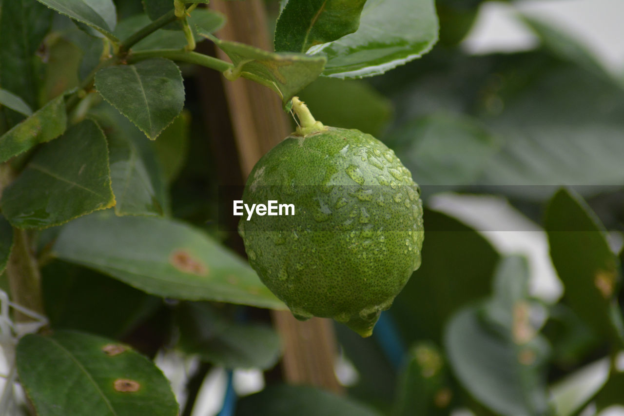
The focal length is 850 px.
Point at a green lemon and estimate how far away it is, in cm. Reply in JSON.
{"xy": [334, 223], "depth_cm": 24.1}
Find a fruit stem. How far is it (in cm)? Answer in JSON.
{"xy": [305, 119], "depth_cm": 25.9}
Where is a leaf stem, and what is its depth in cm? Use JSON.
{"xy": [181, 58], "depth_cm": 26.3}
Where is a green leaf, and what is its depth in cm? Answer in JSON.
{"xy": [163, 260], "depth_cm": 35.0}
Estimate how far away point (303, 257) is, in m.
0.242
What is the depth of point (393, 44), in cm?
28.8
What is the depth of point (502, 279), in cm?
51.2
